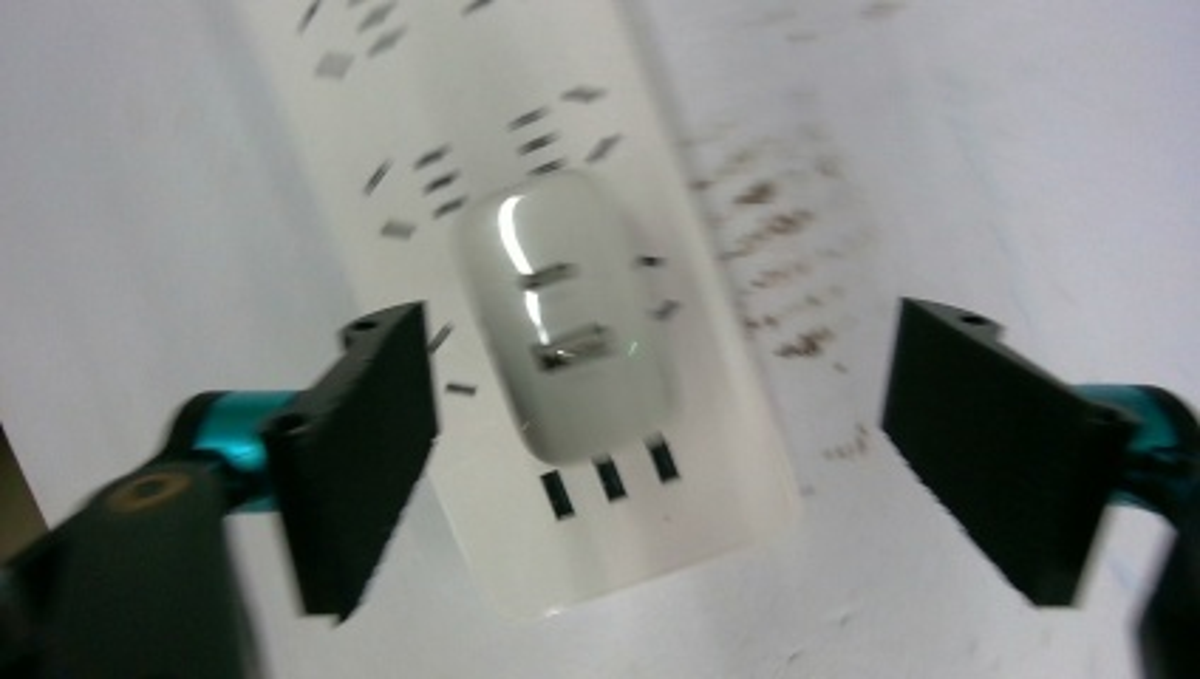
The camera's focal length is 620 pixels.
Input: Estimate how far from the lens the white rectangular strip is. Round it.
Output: 15 cm
